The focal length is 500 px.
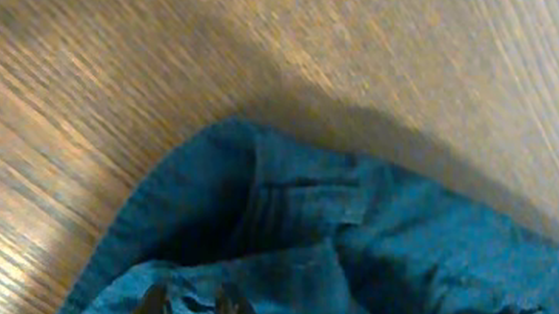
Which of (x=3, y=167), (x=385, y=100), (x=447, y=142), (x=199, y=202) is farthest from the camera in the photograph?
(x=447, y=142)

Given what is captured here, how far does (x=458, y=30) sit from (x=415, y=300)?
0.377ft

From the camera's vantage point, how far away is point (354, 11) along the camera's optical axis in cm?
17.8

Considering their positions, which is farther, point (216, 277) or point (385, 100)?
point (385, 100)

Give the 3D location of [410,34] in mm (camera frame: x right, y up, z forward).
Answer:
(48, 46, 195)

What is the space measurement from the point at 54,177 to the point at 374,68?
11.8 centimetres

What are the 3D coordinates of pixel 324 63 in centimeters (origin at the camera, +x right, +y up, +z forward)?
(1.5, 3.2, 17.5)

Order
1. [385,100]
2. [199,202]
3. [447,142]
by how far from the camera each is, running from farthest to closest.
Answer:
[447,142], [385,100], [199,202]

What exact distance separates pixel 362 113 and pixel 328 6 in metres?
0.04

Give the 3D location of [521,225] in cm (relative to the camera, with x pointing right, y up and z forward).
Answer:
(11.3, -3.2, 25.9)

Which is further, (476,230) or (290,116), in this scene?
(476,230)

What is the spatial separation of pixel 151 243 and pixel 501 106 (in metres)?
0.17

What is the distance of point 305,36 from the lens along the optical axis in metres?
0.17

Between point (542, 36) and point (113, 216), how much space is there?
0.21 metres

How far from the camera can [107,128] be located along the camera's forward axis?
135 millimetres

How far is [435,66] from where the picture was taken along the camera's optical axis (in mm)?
206

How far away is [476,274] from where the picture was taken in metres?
0.24

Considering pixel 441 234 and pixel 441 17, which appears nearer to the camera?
pixel 441 17

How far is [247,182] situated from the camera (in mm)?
163

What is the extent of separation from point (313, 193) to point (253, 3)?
68 mm

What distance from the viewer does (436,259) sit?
227mm

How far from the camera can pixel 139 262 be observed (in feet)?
0.48

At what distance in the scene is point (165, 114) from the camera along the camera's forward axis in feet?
0.47
